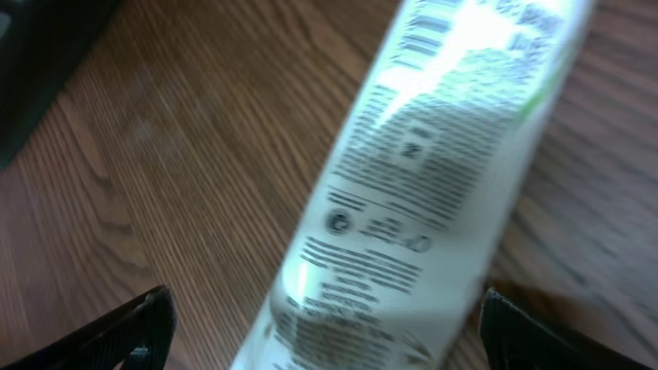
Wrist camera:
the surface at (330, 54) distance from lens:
0.153 m.
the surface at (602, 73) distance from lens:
0.107 m.
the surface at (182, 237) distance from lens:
0.179 m.
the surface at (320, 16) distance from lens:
0.158 m.
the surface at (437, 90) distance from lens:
0.087 m.
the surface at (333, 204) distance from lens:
0.098 m.
